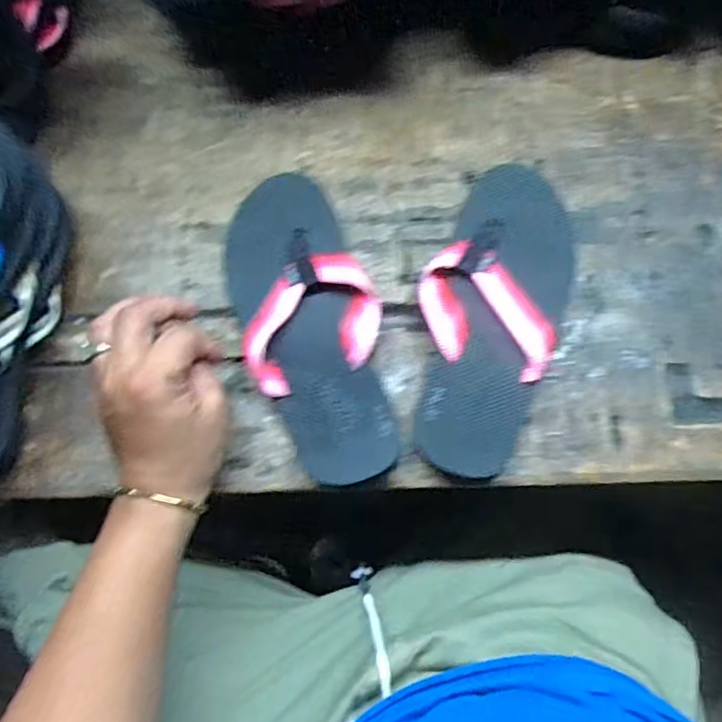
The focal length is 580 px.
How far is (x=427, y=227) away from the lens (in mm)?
481

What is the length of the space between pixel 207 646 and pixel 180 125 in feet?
1.395

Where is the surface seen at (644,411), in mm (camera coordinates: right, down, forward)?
(212, 38, 432)

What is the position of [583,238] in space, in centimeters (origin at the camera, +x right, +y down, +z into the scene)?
(17.9, -9.8, 46.8)

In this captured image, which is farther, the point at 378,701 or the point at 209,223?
the point at 209,223

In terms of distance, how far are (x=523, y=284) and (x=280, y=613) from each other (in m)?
0.323

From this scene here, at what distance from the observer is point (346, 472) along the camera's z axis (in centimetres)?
41.1

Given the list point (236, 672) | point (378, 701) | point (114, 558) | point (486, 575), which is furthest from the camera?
point (486, 575)

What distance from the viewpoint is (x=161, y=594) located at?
34.8 cm

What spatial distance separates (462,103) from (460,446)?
307 millimetres

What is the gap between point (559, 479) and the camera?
42.0 centimetres

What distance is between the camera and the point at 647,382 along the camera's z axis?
17.33 inches

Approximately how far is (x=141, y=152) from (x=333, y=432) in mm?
293

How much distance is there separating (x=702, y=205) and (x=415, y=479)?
1.098ft

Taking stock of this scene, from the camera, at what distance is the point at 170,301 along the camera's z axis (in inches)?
15.75

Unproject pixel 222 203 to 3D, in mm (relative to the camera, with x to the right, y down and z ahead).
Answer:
(-116, -131, 489)

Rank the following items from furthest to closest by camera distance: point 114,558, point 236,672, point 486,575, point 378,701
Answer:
point 486,575 > point 236,672 > point 378,701 > point 114,558

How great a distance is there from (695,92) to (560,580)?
44.4 cm

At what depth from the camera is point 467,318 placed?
1.403 feet

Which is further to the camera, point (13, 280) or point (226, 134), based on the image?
point (226, 134)

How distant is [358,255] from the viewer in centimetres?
46.0

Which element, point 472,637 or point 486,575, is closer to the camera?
point 472,637

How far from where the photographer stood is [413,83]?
52.9cm
